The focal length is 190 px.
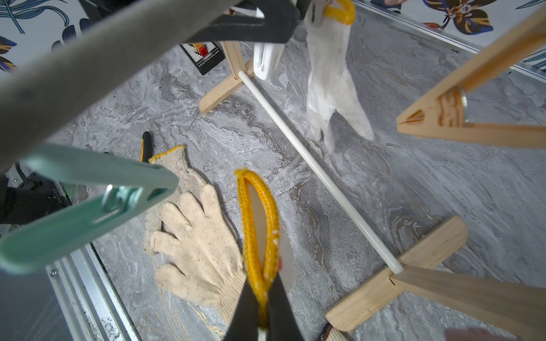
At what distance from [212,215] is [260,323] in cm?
28.3

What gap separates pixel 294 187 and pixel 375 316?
0.200 metres

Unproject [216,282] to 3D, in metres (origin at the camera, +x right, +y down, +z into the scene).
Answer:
(-0.075, 0.170, 0.300)

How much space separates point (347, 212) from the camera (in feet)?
0.964

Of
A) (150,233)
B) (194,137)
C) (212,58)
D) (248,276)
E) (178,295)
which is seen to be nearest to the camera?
(248,276)

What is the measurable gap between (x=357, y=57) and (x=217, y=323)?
0.510 m

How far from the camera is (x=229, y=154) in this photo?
37.3cm

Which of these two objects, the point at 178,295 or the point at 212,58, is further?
the point at 212,58

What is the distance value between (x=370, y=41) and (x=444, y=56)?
132mm

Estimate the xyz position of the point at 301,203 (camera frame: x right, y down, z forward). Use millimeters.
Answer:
(62, 57, 322)

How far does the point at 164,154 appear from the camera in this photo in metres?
0.388

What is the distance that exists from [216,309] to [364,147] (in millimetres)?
346

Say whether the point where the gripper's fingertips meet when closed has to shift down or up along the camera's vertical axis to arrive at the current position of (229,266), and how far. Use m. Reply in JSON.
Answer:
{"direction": "down", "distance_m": 0.096}

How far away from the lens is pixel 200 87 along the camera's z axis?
438 mm

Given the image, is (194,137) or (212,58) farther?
(212,58)

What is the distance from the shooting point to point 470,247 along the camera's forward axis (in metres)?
0.266

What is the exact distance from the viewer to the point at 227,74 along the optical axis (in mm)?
434

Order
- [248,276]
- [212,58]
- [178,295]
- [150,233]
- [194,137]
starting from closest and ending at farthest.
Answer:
[248,276] < [178,295] < [150,233] < [194,137] < [212,58]

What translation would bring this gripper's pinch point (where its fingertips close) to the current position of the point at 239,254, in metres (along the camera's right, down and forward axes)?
(-0.042, 0.081, 0.212)

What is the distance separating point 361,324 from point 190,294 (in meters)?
0.251

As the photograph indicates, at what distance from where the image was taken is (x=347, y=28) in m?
0.156

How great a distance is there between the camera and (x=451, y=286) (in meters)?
0.163

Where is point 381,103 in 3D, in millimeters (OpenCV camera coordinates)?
(213, -107, 347)

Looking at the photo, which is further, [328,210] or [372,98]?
[372,98]

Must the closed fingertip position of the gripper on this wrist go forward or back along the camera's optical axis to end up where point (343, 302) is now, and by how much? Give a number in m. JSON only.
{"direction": "forward", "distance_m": 0.167}

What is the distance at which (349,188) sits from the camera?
0.314 metres

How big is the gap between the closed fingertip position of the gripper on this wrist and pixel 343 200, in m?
0.232
